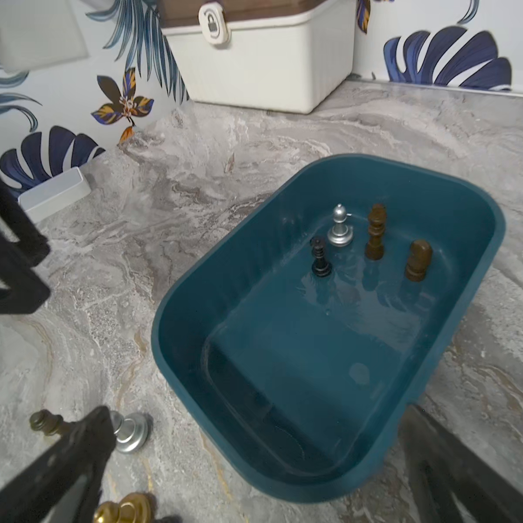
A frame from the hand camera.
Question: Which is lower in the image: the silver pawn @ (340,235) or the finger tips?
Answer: the finger tips

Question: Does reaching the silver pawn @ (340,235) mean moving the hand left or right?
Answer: right

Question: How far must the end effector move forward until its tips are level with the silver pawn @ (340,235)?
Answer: around 0.206 metres

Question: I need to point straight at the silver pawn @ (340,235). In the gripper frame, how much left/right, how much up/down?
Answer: 0.078 metres to the right / 0.024 metres down

